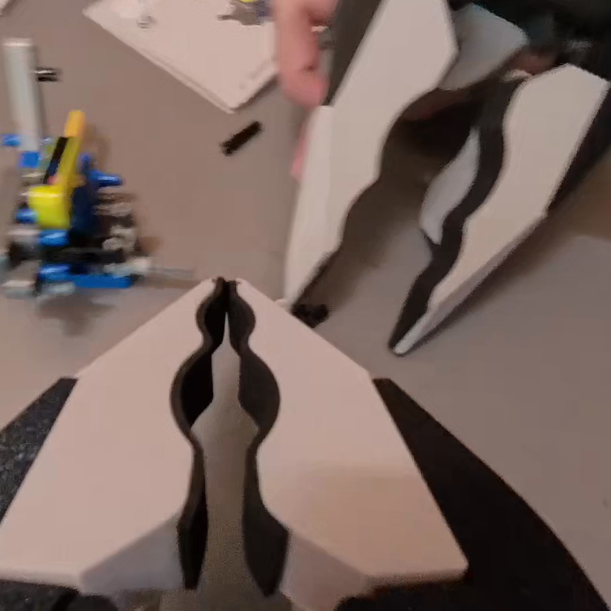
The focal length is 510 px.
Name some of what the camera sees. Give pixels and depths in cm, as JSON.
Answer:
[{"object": "partly built lego assembly", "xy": [56, 218], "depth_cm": 15.1}]

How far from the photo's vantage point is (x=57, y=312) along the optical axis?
0.178m

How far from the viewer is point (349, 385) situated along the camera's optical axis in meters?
0.097

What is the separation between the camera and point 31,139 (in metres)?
0.190

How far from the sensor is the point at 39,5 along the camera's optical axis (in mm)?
260

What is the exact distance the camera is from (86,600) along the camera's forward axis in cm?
5.5

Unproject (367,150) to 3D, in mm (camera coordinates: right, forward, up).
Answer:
(17, 165, 47)

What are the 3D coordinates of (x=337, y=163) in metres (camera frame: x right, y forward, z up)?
(0.008, 0.164, 0.043)

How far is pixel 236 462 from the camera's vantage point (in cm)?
16.4

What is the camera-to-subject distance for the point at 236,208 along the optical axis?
0.709ft

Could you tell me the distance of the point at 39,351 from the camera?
169 mm
